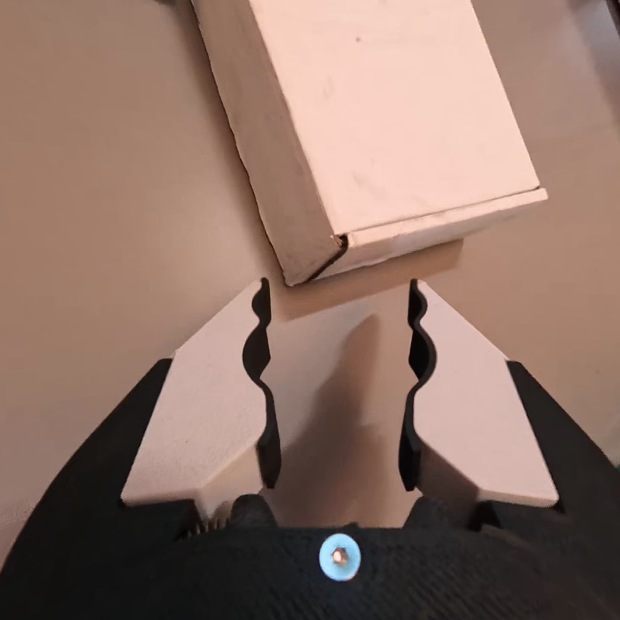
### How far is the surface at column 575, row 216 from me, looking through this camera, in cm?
23cm, roughly.

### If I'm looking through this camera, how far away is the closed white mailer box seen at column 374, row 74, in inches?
5in from the camera.

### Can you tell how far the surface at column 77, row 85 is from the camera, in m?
Approximately 0.16m.

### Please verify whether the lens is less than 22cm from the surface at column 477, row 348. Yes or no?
Yes

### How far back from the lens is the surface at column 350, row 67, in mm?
Depth: 130mm.

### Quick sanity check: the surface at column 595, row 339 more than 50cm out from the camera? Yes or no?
No

